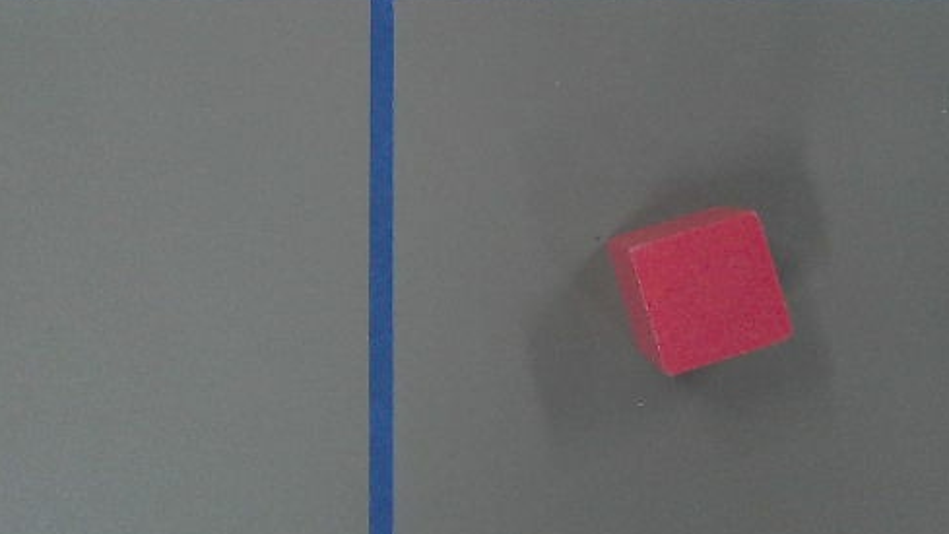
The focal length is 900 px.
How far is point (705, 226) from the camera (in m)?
0.336
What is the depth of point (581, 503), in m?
0.381
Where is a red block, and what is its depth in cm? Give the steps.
Position in the image: (699, 280)
Edges: (679, 220), (721, 357)
Size in the image = √((721 − 679)² + (357 − 220)²) = 143 px
Actual size ≈ 5.3 cm
Depth = focal length × actual size ÷ size in the image = 900 × 5.3 ÷ 143 = 33.4 cm
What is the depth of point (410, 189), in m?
0.384
